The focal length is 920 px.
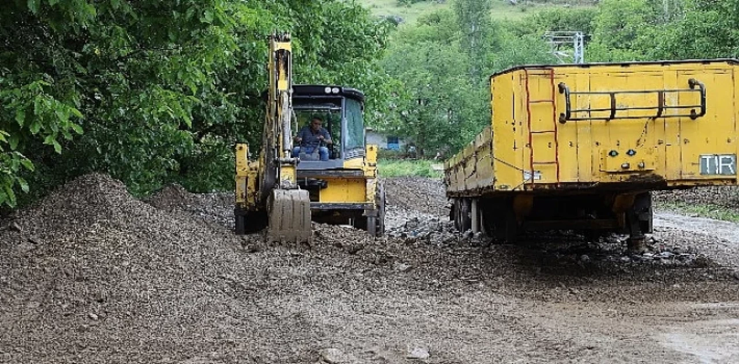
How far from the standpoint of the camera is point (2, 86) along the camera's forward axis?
8.65 metres

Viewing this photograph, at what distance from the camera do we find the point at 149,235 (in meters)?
10.0

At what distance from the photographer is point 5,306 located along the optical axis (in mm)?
7336

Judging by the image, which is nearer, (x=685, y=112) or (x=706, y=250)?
(x=685, y=112)

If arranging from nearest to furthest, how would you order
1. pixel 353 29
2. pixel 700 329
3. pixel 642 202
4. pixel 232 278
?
pixel 700 329, pixel 232 278, pixel 642 202, pixel 353 29

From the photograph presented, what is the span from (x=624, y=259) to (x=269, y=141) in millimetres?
5250

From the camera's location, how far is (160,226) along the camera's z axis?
10609mm

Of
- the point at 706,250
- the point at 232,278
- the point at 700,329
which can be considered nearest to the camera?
the point at 700,329

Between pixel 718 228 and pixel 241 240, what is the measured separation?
12.4 metres

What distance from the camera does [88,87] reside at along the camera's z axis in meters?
11.7

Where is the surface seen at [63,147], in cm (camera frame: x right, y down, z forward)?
(-437, -49, 1322)

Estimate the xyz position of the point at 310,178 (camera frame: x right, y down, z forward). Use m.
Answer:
(-0.92, -0.05, 14.29)

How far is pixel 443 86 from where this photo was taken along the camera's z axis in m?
70.6

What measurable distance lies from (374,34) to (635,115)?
1632cm

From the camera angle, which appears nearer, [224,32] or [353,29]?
[224,32]

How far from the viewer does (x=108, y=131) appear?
13766 millimetres

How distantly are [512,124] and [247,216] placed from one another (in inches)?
241

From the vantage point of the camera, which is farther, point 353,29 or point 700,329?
point 353,29

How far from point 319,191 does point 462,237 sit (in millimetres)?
3162

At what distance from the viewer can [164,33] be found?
9961 millimetres

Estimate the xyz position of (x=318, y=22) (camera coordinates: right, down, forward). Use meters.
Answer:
(-1.19, -3.70, 21.48)

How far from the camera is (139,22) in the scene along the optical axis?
10008 millimetres

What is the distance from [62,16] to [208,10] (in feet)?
4.50
